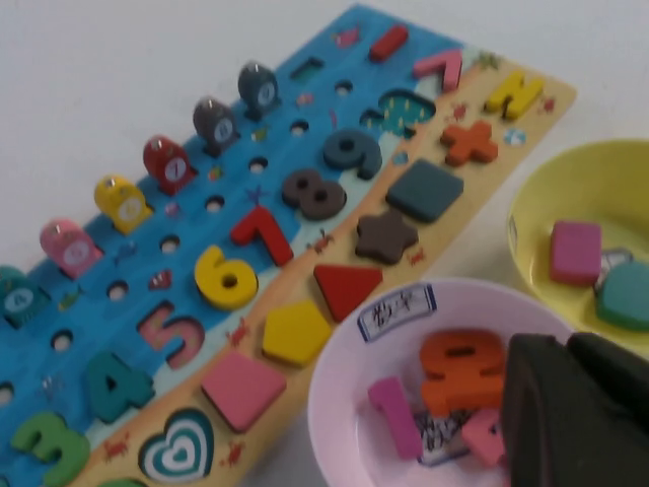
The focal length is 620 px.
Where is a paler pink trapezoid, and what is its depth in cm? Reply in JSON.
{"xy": [241, 388], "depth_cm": 29.3}
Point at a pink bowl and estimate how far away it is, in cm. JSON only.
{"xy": [335, 407], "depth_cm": 26.5}
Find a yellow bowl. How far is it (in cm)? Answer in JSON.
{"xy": [537, 203], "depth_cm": 31.2}
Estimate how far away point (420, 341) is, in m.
0.282
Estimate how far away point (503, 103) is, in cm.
37.7
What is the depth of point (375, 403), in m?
0.277
